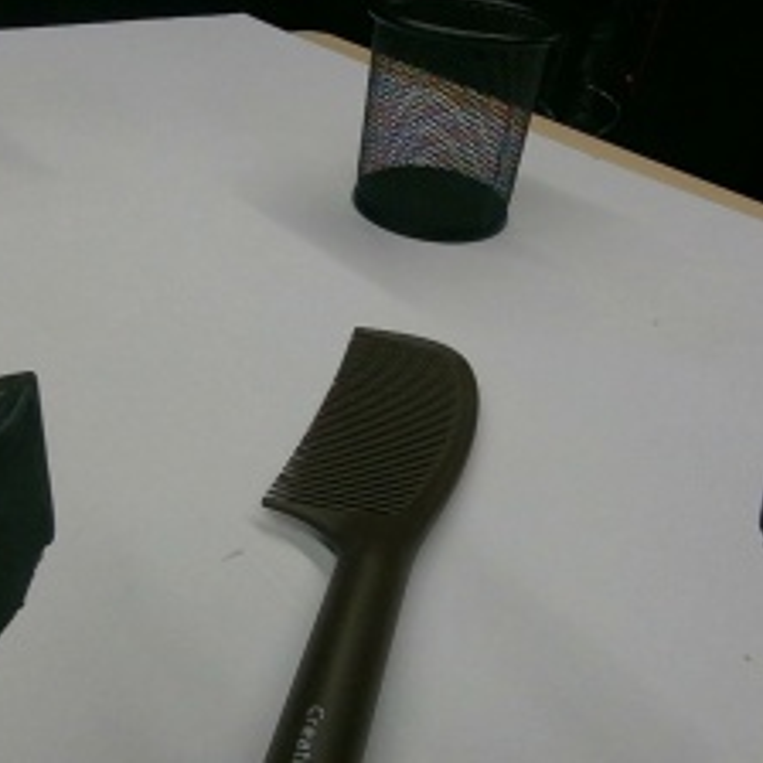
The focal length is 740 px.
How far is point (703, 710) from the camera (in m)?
0.180
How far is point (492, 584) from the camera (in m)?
0.203
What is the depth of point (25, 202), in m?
0.355
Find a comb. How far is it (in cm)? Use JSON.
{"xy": [376, 464], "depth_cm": 22.5}
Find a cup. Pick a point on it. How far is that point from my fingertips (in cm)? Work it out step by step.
Where the fingertips would meet: pixel (401, 396), depth ~ 11.2 cm
Cup: pixel (461, 45), depth ~ 31.2 cm
Ahead = object depth - fingertip depth = 31.2 - 11.2 = 20.0 cm
Right of the fingertips ~ 4.1 cm
Down from the fingertips ~ -13.6 cm
Distance = sqrt(ahead**2 + right**2 + down**2) = sqrt(20.0**2 + 4.1**2 + (-13.6)**2) = 24.5 cm
